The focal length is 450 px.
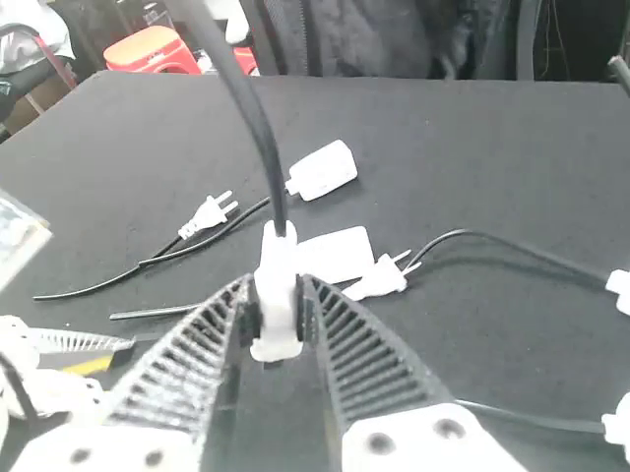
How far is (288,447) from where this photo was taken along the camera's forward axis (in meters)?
0.23

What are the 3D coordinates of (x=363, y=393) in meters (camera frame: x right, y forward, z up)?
(0.011, 0.088, -0.032)

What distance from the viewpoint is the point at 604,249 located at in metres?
0.25

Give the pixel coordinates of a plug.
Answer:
[278, 251]

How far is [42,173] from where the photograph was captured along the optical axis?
53.0 cm

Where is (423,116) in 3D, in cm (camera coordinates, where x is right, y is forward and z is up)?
(9.9, 38.9, 9.8)

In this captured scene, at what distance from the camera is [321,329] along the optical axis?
4.23 inches

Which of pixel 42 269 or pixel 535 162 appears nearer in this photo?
pixel 535 162

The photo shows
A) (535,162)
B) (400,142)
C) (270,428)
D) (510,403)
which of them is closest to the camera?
(510,403)

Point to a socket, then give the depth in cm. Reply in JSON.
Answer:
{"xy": [334, 252], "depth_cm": 30.5}

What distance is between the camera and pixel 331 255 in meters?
0.30

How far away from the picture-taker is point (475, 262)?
0.891 ft

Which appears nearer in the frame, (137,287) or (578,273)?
(578,273)

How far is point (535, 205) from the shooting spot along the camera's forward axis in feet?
0.95

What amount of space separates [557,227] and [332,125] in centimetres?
22.0

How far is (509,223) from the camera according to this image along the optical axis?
0.28 meters

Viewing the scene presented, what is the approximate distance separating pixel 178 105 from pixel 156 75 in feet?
0.41

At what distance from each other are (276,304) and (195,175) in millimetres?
332
